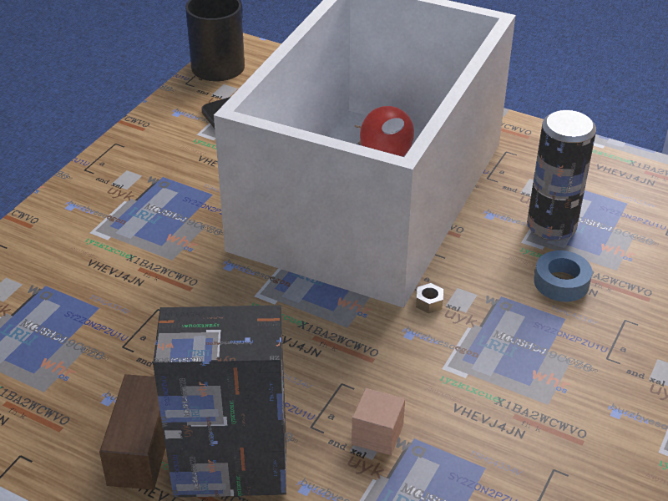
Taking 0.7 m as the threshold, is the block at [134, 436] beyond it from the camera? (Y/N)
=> Y
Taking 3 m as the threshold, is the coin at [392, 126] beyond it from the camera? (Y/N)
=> N
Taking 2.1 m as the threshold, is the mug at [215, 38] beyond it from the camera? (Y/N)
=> N
